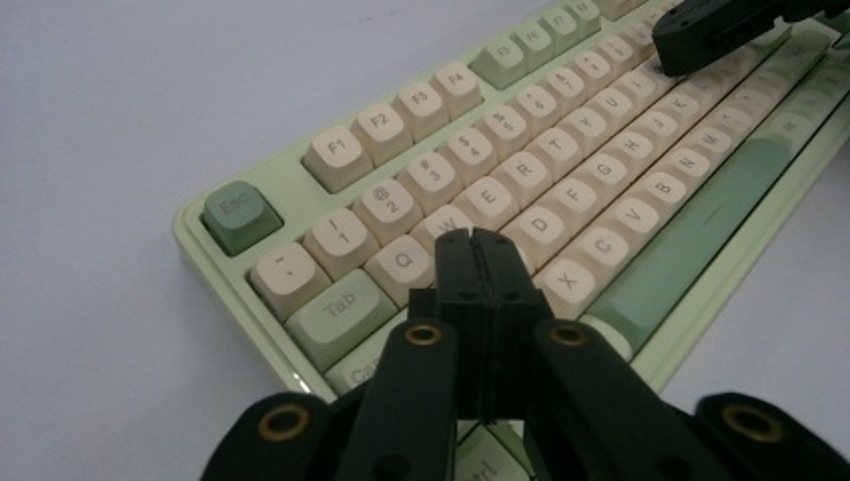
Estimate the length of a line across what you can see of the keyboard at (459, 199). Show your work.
Real size ~ 23.4 cm
Edges: (180, 210), (809, 187)
Size in the image = sqrt((809 - 180)**2 + (210 - 187)**2) = 629 px
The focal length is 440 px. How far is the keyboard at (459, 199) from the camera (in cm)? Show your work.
Depth = focal length * real size / size in the image = 440 * 23.4 / 629 = 16.4 cm
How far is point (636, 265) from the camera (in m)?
0.141
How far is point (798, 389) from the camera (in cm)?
14.6
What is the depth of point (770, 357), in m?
0.152
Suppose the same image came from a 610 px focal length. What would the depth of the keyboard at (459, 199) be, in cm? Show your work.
Depth = focal length * real size / size in the image = 610 * 23.4 / 629 = 22.7 cm
